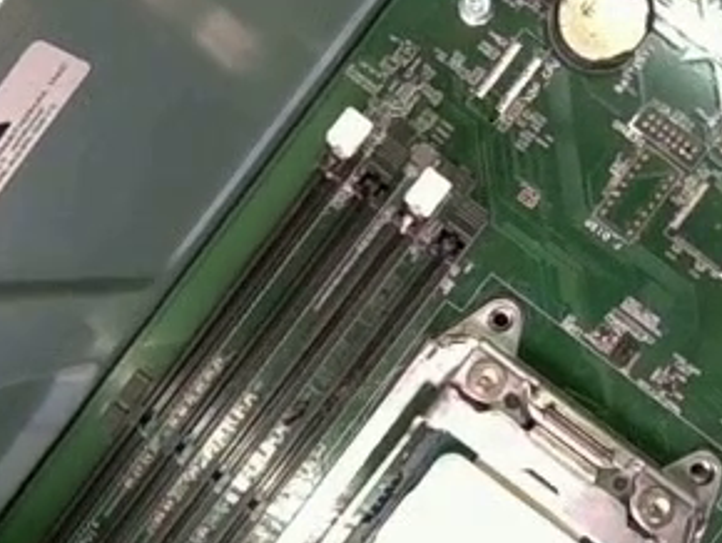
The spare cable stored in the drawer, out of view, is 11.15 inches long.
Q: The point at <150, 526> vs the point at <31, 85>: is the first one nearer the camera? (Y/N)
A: N.
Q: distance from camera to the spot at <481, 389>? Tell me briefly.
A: Depth: 21.2 cm.
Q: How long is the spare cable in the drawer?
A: 11.15 inches
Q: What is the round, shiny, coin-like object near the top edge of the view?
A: A coin cell battery
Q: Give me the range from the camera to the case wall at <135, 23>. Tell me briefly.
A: Estimated at 12.6 cm.
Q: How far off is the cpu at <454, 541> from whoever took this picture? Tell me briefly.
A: Close to 21.1 cm.
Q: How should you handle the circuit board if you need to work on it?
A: Ground yourself against static first, and avoid pressing on or scraping its small components.
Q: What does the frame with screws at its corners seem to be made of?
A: It seems to be made of shiny, silver-coloured metal.
